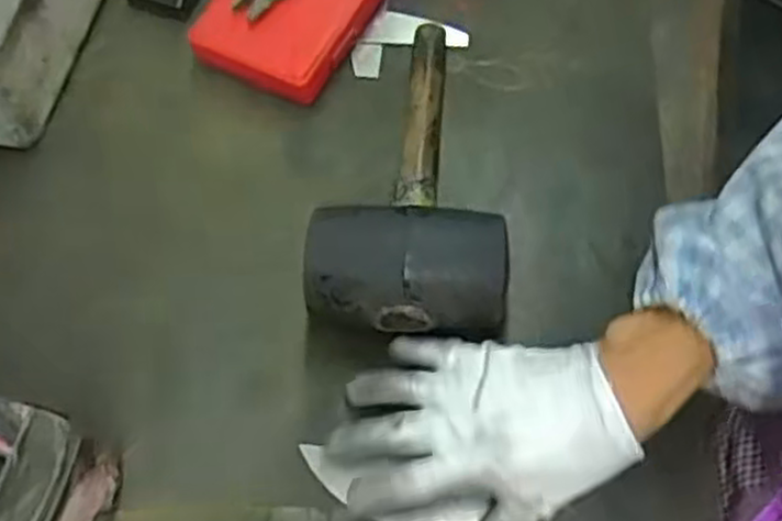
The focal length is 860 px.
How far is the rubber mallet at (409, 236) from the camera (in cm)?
54.6
